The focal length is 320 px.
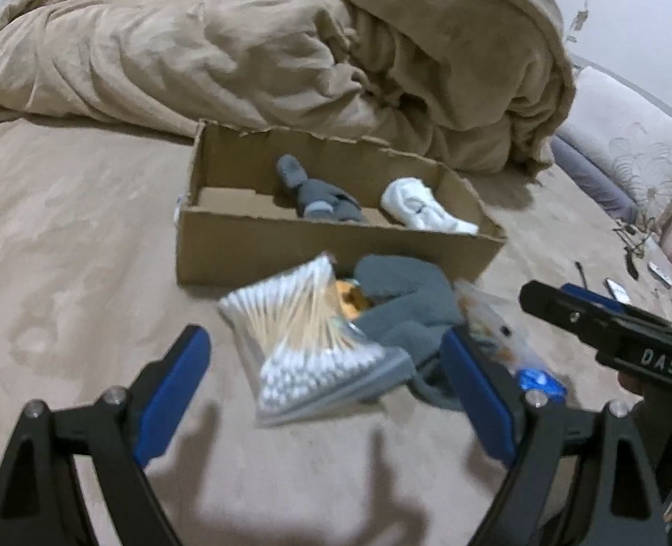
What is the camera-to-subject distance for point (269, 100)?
1.085ft

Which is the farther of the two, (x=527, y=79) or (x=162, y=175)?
(x=527, y=79)

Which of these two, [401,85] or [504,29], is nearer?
[504,29]

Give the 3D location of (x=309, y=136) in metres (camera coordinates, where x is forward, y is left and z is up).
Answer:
(0.263, 0.023, 0.119)

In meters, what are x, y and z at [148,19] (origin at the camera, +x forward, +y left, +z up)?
(0.268, 0.245, 0.327)

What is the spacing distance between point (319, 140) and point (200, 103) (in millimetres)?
171

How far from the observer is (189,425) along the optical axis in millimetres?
144

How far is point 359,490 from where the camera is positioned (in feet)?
0.491

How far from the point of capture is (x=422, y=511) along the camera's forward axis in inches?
5.84

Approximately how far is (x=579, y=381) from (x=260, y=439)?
11.63 inches

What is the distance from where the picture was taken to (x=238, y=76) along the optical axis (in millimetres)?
305

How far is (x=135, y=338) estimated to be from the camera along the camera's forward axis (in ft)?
0.532

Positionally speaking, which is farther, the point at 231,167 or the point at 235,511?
the point at 231,167

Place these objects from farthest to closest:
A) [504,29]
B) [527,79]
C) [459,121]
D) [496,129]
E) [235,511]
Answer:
[496,129] → [459,121] → [527,79] → [504,29] → [235,511]

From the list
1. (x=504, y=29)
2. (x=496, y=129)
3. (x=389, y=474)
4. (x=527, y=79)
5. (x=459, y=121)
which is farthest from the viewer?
(x=496, y=129)

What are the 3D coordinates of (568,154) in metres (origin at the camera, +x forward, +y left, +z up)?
(0.936, -0.896, 0.425)

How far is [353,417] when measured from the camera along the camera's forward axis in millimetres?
179

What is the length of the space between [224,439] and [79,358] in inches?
3.81

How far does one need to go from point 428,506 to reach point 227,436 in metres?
0.124

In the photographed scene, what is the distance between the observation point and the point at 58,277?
0.163m

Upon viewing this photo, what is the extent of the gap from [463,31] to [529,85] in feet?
0.441

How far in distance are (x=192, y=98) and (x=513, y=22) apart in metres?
0.394

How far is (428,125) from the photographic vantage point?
1.375 ft
